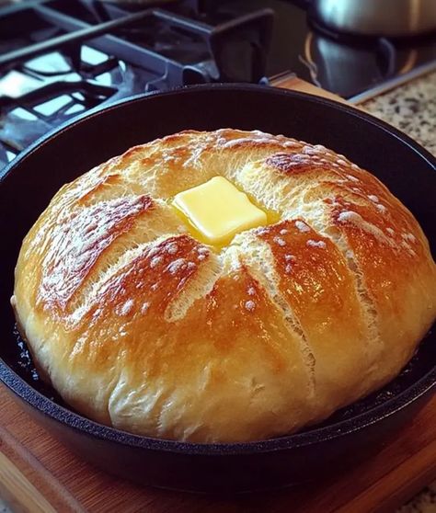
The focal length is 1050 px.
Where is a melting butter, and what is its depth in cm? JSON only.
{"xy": [219, 211], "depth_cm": 56.4}
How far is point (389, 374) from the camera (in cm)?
55.0
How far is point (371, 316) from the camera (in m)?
0.540
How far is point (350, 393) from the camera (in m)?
0.537
